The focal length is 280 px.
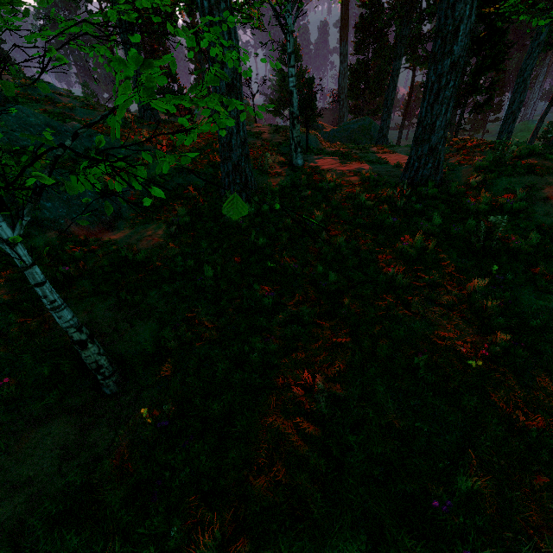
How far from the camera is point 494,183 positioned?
8531 mm

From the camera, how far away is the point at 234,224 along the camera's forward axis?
24.8ft

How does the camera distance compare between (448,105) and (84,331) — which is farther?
(448,105)

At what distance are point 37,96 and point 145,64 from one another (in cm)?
1804

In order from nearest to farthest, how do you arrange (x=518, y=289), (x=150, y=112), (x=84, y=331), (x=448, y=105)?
(x=84, y=331)
(x=518, y=289)
(x=448, y=105)
(x=150, y=112)

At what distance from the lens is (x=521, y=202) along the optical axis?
7125 millimetres

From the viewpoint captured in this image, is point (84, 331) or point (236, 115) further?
point (236, 115)

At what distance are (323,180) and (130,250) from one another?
7.09 meters

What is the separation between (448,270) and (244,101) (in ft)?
223

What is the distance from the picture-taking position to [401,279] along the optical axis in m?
5.10

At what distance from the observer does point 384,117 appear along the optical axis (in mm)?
21438

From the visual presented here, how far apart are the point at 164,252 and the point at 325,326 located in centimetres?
464

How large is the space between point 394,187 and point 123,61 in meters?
9.39

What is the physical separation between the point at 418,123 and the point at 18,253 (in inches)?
408

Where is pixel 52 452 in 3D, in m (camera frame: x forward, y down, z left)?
(3.18, 2.02, 2.58)

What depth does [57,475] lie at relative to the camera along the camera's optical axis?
118 inches

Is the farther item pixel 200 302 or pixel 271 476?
pixel 200 302

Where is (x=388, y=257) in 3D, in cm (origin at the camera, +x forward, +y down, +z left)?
(604, -42, -244)

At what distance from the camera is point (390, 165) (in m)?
13.2

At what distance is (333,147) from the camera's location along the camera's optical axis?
2109cm

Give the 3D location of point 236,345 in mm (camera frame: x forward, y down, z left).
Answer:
(4355, 1082, 633)

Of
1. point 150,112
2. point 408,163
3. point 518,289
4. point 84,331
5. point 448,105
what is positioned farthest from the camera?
point 150,112

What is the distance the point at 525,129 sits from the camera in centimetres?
5684
